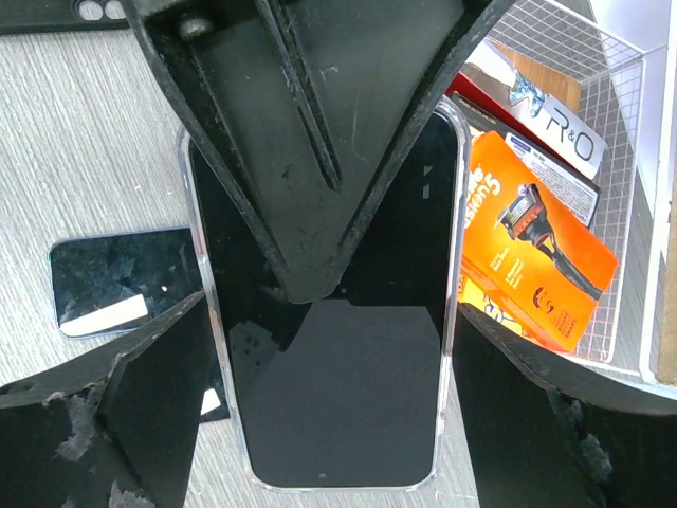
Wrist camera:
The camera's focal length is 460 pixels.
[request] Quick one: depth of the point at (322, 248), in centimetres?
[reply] 11.7 cm
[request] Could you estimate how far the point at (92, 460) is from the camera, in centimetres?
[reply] 7.3 cm
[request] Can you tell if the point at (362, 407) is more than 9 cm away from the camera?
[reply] Yep
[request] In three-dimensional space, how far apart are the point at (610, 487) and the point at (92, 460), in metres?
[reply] 0.078 m
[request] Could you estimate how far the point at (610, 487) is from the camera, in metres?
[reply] 0.062 m
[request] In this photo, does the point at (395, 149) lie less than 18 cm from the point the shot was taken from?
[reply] Yep
